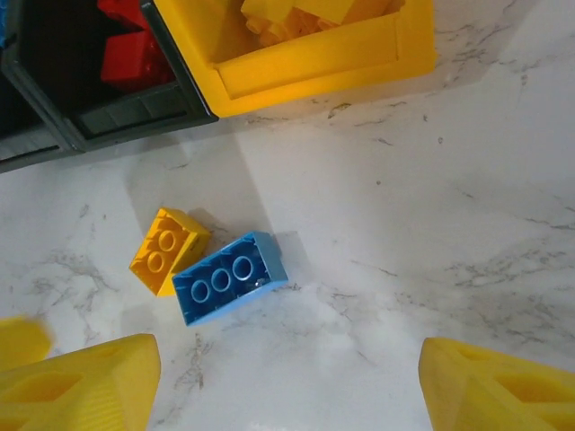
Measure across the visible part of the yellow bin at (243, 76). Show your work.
Physical size ≈ 12.3 cm
Edges: (183, 58), (435, 58)
Size in pixels = 435 − 183 = 252 px
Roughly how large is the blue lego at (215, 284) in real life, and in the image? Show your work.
Physical size ≈ 6.7 cm
Edges: (180, 303), (279, 252)
Size in pixels = √((279 − 180)² + (303 − 252)²) = 111 px
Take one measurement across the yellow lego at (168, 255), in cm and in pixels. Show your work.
Physical size ≈ 5.2 cm
Edges: (150, 290), (189, 216)
Size in pixels = √((189 − 150)² + (290 − 216)²) = 84 px
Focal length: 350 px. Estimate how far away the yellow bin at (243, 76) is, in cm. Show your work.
Depth = focal length × physical size ÷ size in pixels = 350 × 12.3 ÷ 252 = 17.1 cm
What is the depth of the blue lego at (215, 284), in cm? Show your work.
Depth = focal length × physical size ÷ size in pixels = 350 × 6.7 ÷ 111 = 21.1 cm
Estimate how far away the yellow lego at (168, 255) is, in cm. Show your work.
Depth = focal length × physical size ÷ size in pixels = 350 × 5.2 ÷ 84 = 21.7 cm
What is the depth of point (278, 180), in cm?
21.7
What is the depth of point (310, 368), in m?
0.20
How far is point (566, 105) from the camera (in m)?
0.16
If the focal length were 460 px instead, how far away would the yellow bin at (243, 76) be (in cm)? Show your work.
Depth = focal length × physical size ÷ size in pixels = 460 × 12.3 ÷ 252 = 22.5 cm
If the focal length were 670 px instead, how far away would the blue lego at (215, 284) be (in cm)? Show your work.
Depth = focal length × physical size ÷ size in pixels = 670 × 6.7 ÷ 111 = 40.4 cm
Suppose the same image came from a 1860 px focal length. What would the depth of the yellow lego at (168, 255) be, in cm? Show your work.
Depth = focal length × physical size ÷ size in pixels = 1860 × 5.2 ÷ 84 = 115.1 cm
